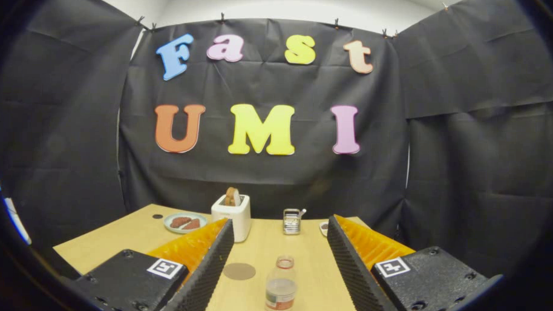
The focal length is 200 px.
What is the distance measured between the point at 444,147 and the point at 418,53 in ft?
2.216

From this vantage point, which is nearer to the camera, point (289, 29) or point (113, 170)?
point (113, 170)

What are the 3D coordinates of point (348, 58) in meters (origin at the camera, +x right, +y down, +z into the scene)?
(0.446, -0.682, 1.038)

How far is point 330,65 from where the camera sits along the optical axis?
1.046 m

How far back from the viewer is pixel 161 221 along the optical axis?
78.0 cm

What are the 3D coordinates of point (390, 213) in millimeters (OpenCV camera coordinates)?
(694, 419, 1029)

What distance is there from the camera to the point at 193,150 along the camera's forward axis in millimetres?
1037

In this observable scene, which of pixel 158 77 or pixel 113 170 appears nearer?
pixel 113 170

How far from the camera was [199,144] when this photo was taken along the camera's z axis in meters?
1.040

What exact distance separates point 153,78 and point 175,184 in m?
0.816

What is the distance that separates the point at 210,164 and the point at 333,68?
3.132ft

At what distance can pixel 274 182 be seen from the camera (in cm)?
101.5

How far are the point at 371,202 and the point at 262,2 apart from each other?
1.772m

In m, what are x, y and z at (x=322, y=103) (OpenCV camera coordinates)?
(0.256, -0.325, 1.040)

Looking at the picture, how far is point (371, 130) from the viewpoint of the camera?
3.385ft

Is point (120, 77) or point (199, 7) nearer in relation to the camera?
point (120, 77)

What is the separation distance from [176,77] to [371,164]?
1.327m

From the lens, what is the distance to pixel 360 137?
1.027 metres

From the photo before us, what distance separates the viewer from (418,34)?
0.765 m

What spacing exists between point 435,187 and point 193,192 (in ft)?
4.320

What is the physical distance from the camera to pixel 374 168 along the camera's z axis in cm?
102.1
